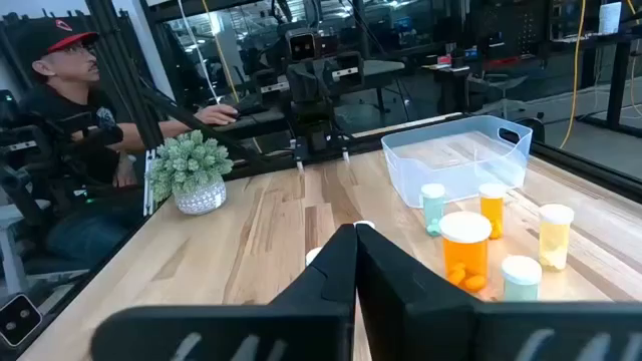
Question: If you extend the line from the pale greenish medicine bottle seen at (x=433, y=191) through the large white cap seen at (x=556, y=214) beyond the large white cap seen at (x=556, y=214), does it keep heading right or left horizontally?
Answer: Right

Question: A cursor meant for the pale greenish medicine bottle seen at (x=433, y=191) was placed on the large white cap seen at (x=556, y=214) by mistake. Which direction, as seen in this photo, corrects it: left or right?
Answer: Left

